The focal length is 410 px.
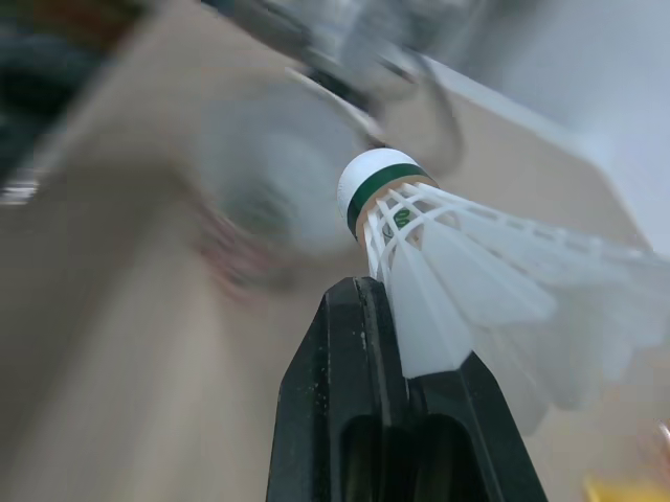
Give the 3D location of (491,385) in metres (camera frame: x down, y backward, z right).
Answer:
(0.021, -0.063, 0.024)

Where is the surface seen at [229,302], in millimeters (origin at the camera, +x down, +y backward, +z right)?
(35, -271, -72)

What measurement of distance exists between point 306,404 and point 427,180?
65 mm

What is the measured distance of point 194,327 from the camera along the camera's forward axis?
0.833ft

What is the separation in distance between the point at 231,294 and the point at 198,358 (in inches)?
1.91

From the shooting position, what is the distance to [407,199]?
3.74 inches

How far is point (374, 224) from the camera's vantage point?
0.097 metres

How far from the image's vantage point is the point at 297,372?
6.4 cm

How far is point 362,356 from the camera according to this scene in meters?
0.063

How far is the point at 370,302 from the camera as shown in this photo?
0.072 metres

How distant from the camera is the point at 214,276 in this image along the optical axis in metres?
0.277

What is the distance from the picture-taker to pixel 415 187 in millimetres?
99

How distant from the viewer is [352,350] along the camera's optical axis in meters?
0.064

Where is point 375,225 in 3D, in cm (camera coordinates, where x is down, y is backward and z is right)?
(-0.6, -9.6, 0.9)
